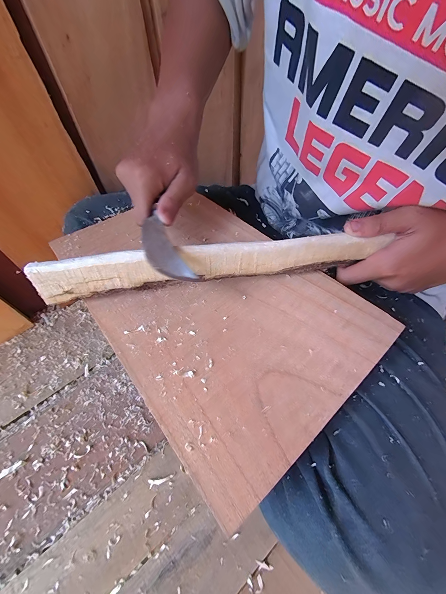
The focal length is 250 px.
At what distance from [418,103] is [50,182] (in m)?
0.431

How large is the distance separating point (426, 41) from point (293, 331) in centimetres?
20.6

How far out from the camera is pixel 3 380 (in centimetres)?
42.2

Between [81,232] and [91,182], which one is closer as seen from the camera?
[81,232]

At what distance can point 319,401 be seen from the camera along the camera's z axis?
0.590 ft

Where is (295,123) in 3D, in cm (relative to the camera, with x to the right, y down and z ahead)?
(7.5, -17.9, 25.7)

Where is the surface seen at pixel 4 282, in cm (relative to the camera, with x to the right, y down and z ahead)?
(-35.9, -2.4, 40.8)

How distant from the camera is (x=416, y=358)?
9.20 inches

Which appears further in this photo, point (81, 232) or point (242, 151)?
point (242, 151)

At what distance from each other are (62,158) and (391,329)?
1.499 feet

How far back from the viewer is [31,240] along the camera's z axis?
1.290 ft

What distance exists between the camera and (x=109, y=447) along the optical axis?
1.222 feet

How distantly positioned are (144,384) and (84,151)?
14.24 inches

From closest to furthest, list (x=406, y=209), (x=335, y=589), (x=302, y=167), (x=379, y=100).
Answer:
(x=335, y=589)
(x=379, y=100)
(x=406, y=209)
(x=302, y=167)

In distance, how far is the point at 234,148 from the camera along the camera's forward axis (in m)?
0.549

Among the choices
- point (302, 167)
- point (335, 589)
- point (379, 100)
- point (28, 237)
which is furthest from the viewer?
point (28, 237)

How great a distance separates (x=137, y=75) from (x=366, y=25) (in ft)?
1.023

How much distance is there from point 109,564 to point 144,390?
0.958ft

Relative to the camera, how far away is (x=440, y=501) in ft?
0.509

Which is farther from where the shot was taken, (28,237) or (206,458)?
(28,237)

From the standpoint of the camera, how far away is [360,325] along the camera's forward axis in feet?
0.719

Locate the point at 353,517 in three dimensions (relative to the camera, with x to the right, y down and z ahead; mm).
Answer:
(78, 132, 149)

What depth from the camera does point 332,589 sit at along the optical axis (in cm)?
15.5
